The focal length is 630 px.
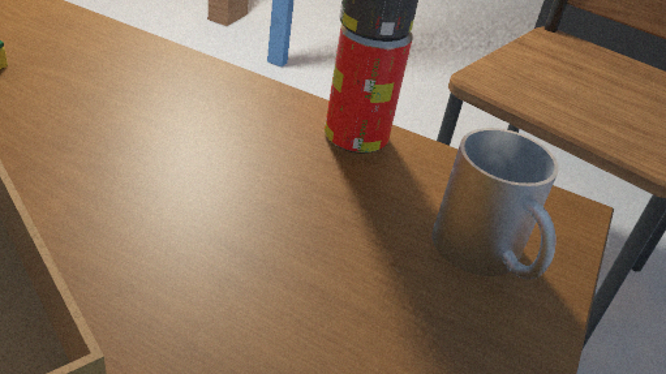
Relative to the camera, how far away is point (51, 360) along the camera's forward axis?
0.393 m

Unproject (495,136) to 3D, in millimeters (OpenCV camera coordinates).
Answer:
(130, -42, 514)

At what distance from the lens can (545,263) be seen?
18.08 inches

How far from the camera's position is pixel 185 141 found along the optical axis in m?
0.596

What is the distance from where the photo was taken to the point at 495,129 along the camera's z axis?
20.10 inches

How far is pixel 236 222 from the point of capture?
1.705 ft

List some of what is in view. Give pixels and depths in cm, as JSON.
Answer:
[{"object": "can", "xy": [365, 91], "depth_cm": 57.1}, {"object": "mug", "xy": [497, 207], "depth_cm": 47.1}]

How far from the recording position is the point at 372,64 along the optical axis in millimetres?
554

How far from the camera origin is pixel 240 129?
624 mm

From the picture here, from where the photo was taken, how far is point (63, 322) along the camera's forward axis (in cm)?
36.8
